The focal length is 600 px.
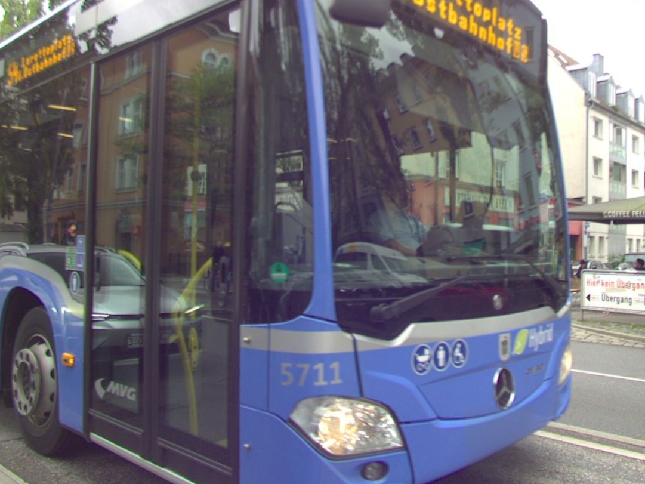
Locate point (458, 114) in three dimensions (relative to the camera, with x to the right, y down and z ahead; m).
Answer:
(0.90, -0.82, 3.85)

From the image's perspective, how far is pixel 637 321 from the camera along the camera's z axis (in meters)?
12.1

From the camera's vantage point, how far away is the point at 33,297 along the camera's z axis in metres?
3.79

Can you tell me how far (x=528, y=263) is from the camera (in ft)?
13.1

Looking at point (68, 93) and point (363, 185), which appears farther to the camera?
point (363, 185)

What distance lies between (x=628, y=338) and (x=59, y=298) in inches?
369

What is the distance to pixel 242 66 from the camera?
8.13ft

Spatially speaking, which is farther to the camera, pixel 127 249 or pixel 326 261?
pixel 127 249

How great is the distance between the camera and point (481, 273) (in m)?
3.50

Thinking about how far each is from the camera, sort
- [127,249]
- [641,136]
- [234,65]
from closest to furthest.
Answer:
1. [234,65]
2. [127,249]
3. [641,136]

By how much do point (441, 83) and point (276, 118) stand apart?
1.50 m

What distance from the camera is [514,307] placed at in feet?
12.1

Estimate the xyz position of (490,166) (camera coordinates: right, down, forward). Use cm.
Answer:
(123, -53, 425)

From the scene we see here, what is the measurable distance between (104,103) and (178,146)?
77 cm

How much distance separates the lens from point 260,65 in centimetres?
251

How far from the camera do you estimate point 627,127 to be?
45.7m

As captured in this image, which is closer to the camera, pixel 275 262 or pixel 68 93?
pixel 275 262

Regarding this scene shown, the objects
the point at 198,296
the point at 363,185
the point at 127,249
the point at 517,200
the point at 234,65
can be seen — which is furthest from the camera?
the point at 198,296

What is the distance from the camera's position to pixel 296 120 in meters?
2.43

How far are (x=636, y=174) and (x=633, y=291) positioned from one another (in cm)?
4249

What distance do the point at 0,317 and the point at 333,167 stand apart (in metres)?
2.83

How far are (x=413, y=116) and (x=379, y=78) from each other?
333 mm

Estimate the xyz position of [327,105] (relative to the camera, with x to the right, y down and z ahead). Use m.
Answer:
(0.05, -1.07, 4.80)
